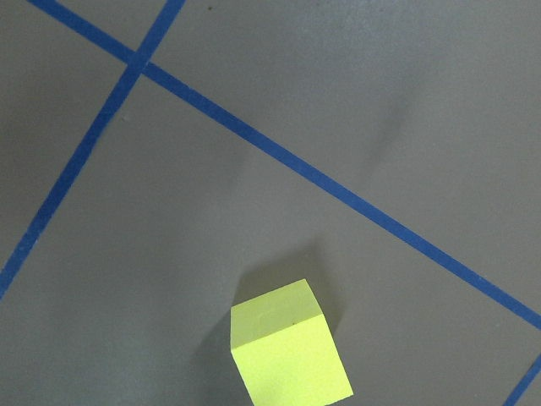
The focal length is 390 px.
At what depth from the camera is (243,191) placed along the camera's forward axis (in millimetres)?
283

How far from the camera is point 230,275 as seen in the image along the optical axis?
29.1 centimetres

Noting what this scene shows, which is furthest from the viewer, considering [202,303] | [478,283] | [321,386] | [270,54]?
[478,283]

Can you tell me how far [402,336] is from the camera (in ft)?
1.035

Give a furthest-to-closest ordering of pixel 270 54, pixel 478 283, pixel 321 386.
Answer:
pixel 478 283, pixel 270 54, pixel 321 386

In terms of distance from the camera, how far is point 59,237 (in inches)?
10.77

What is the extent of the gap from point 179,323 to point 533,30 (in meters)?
0.342

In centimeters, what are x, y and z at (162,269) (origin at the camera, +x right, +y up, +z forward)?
(-7.9, -5.0, 28.5)

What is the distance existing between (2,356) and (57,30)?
0.762 ft

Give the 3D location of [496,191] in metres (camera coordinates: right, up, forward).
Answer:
(0.176, 0.008, 0.303)

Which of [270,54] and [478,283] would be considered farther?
[478,283]

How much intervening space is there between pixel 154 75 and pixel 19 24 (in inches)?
3.50

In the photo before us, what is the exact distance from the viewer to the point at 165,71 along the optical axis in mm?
264

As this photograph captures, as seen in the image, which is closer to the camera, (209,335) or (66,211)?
(66,211)

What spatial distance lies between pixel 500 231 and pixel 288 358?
199 mm

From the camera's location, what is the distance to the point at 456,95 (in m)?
0.288

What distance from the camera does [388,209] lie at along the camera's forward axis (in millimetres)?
297

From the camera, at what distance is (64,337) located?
0.930 feet

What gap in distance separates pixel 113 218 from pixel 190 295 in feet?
0.259

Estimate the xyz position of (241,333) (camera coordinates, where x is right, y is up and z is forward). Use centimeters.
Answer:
(-1.9, -8.5, 25.0)

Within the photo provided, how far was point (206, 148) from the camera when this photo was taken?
0.275 m

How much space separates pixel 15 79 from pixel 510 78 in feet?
1.145
